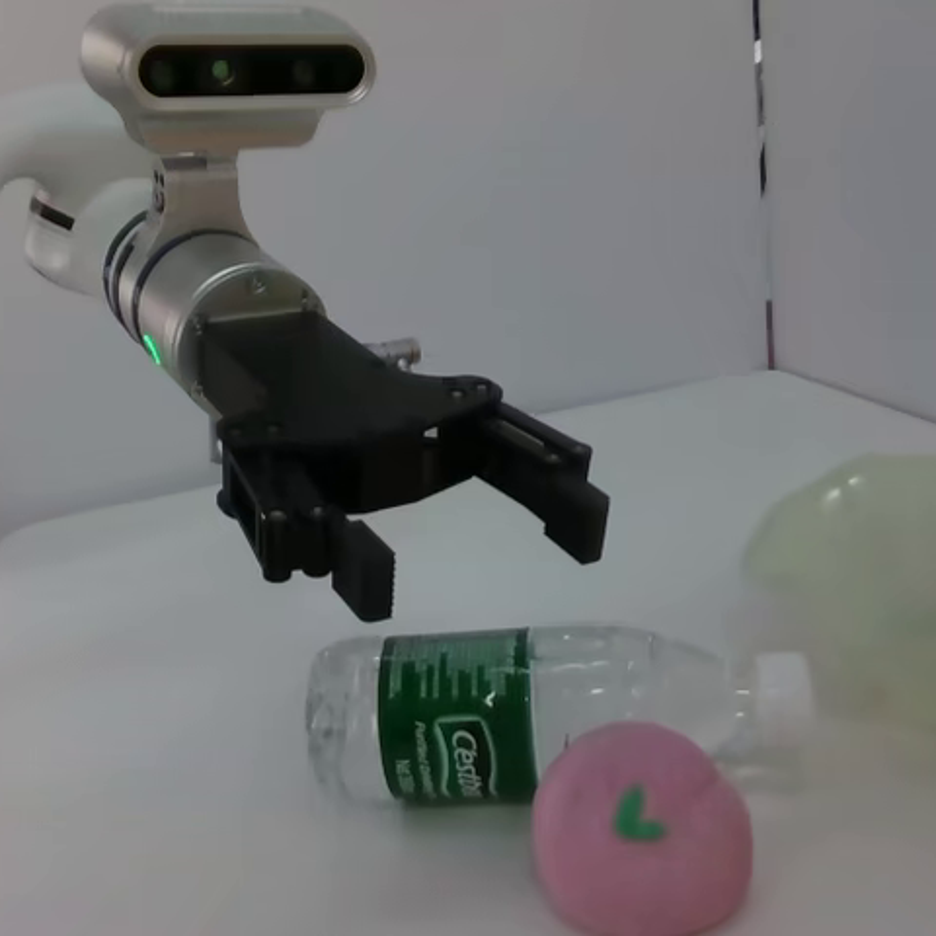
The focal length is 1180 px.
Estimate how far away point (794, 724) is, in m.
0.403
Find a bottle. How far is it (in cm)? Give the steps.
Pixel: (428, 720)
Endpoints: (306, 727), (811, 699)
Apparent size = √((811 − 306)² + (727 − 699)²) = 506 px
Actual size ≈ 17.6 cm
Distance from the camera = focal length × actual size ÷ apparent size = 1180 × 17.6 ÷ 506 = 41.0 cm
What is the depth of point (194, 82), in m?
0.341
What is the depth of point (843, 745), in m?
0.437
